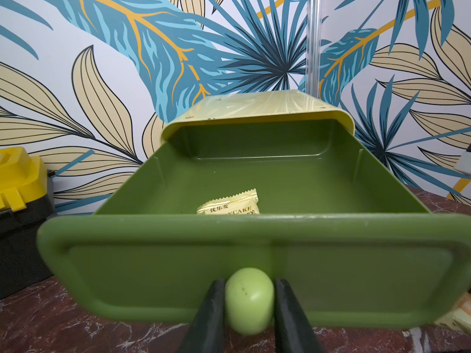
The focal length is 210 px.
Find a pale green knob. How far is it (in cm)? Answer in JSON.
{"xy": [250, 286], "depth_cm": 8.3}
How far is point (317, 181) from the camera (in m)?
0.222
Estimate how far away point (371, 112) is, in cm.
60.5
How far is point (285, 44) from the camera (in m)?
0.664
